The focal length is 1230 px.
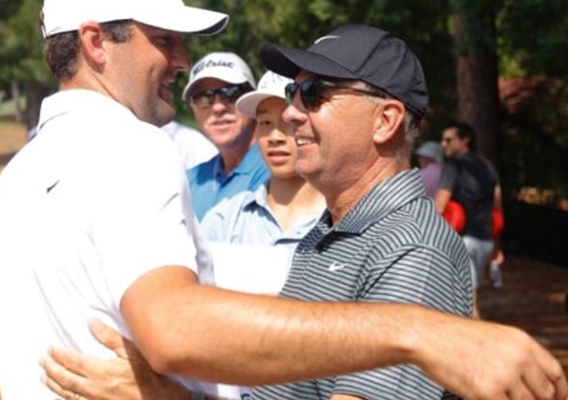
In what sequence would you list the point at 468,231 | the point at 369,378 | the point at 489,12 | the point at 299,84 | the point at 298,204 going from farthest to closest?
1. the point at 489,12
2. the point at 468,231
3. the point at 298,204
4. the point at 299,84
5. the point at 369,378

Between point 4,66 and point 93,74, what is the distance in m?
26.7

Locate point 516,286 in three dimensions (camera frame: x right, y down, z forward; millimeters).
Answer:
(2646, 987, 13968)

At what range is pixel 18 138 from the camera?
48.7 metres

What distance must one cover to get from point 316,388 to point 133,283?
0.79 metres

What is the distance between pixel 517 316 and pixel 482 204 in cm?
231

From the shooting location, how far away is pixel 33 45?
2559cm

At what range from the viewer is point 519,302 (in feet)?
41.8

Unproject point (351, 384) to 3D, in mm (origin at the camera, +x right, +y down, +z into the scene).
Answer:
(131, 355, 2374)

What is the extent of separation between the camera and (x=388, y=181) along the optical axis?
9.30ft

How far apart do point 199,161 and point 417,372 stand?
3530mm

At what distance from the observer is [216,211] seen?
4.91 metres

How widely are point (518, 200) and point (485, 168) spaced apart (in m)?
7.43

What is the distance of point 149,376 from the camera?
82.5 inches

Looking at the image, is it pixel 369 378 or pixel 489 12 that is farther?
pixel 489 12

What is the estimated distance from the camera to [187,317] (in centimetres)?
186

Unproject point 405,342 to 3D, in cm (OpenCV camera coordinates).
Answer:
(18, 21, 184)

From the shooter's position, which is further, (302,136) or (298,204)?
(298,204)

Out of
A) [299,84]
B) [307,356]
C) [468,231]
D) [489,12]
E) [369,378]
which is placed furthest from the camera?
[489,12]

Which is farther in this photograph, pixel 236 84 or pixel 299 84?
pixel 236 84

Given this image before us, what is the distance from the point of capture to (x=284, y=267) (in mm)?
3193

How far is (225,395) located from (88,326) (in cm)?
39

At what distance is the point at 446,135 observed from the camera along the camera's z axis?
33.6 feet
